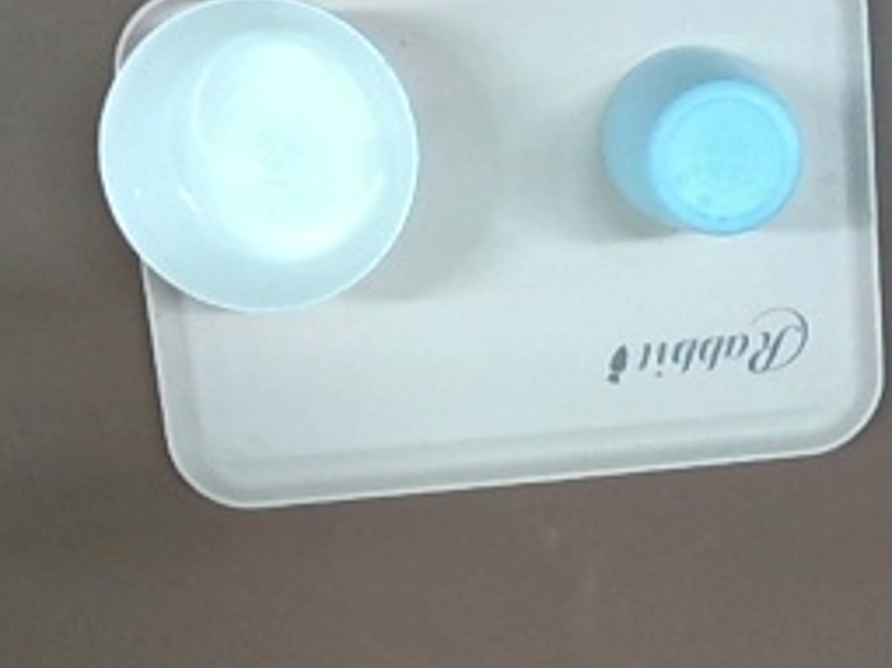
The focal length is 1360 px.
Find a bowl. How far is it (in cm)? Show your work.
Position in the image: (260, 141)
Endpoints: (99, 152), (414, 152)
Span in pixels = 414 - 99 = 315 px
True span ≈ 11.8 cm
Distance = focal length × true span / span in pixels = 1360 × 11.8 / 315 = 50.9 cm
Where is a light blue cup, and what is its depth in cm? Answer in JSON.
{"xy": [694, 138], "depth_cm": 46.8}
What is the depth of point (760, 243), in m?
0.575
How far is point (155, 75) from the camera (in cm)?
51.2
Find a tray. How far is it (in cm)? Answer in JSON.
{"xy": [540, 334], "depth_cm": 58.0}
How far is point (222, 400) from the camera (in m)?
0.582
